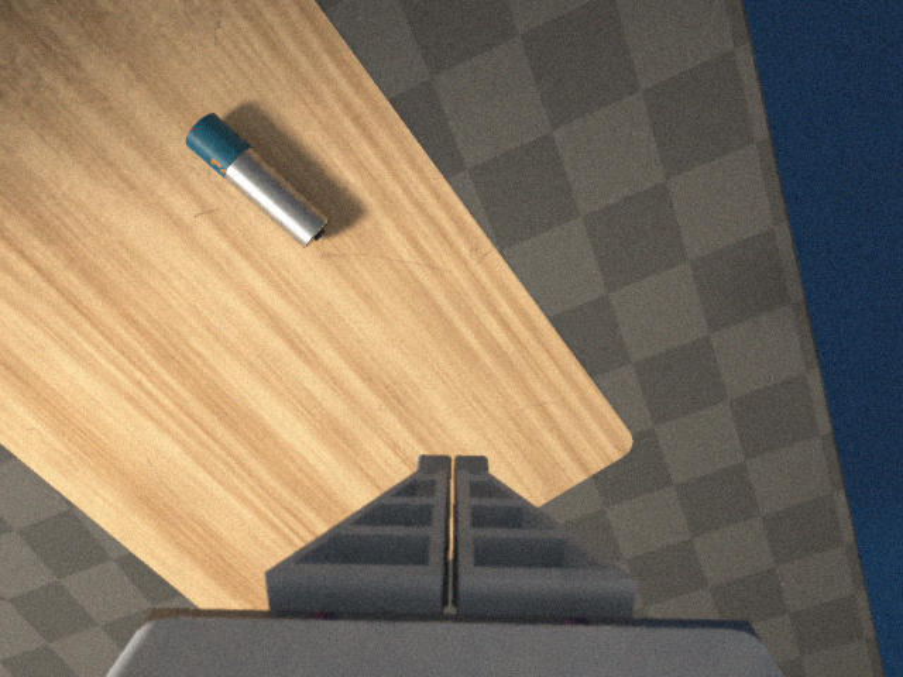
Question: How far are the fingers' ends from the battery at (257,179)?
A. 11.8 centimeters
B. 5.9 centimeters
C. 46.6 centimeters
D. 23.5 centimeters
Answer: A.

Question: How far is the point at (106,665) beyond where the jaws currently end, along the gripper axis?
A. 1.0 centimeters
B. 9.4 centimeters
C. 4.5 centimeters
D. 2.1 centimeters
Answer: B.

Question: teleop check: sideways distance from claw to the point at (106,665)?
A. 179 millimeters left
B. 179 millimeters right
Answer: A.

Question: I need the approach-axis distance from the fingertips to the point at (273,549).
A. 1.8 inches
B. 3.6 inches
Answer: B.

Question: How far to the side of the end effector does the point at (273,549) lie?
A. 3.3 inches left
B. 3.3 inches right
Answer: A.

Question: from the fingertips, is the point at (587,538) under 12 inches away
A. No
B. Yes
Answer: B.

